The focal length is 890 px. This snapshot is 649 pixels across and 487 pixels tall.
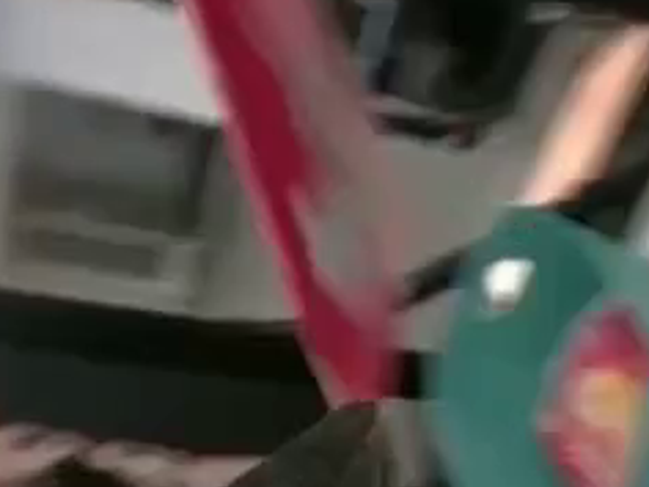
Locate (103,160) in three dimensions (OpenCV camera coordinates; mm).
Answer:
(-1136, -430, 4910)

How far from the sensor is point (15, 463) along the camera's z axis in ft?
8.869

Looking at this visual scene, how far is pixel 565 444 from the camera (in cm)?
62.4

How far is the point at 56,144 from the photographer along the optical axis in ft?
15.913

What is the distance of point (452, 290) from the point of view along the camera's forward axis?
0.700m

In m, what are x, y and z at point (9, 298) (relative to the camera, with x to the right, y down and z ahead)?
(-0.221, 0.040, 0.670)

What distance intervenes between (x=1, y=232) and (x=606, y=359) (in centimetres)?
470.4

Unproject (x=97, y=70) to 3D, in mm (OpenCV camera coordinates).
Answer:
(-1123, -875, 4756)

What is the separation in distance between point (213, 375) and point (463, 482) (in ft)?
0.696

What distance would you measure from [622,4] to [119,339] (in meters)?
0.435

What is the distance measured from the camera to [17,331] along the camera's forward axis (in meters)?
0.669

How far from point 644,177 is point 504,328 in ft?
0.538

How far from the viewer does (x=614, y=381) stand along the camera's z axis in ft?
1.891

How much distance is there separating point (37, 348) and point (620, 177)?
451mm

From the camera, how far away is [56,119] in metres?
4.810

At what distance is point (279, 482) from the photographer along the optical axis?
80 millimetres

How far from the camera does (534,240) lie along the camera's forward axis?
64.9cm
